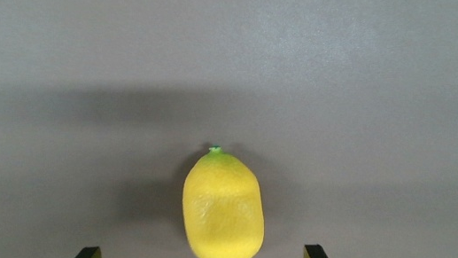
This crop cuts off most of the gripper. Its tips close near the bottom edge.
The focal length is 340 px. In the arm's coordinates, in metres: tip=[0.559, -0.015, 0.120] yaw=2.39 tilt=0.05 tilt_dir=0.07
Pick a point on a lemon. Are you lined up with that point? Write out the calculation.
Lemon: at (222, 210)
Going straight down, the gripper lands at: (213, 195)
Gap right in the image ≈ 0.006 m
Gap up in the image ≈ -0.009 m
Image right, in the arm's axes = (cos(yaw), sin(yaw)) = (cos(2.39), sin(2.39)) = (-0.731, 0.683)
Image up, in the arm's axes = (-sin(yaw), cos(yaw)) = (-0.683, -0.731)
Move = gap right × image right + gap up × image up = 0.006 × (-0.731, 0.683) + (-0.009) × (-0.683, -0.731) = (0.002, 0.011) m
Goal = tip + move = (0.559, -0.015) + (0.002, 0.011) = (0.561, -0.004) m
Distance to move = √(0.002² + 0.011²) = 0.011 m
Lined up (within 0.02 m)? 0.011 < 0.02, so yes
